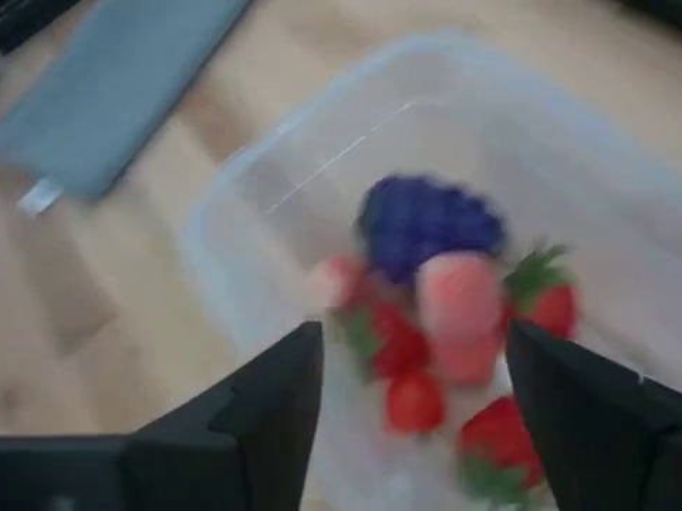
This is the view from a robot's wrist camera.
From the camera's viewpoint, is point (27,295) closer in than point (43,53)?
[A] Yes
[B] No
[A] Yes
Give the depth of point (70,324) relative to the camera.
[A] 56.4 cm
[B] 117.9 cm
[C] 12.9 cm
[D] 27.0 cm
[D] 27.0 cm
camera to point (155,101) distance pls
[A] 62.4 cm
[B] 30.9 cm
[B] 30.9 cm
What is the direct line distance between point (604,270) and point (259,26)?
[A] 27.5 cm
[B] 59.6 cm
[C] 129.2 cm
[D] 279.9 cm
[A] 27.5 cm
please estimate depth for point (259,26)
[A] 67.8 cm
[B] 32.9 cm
[B] 32.9 cm
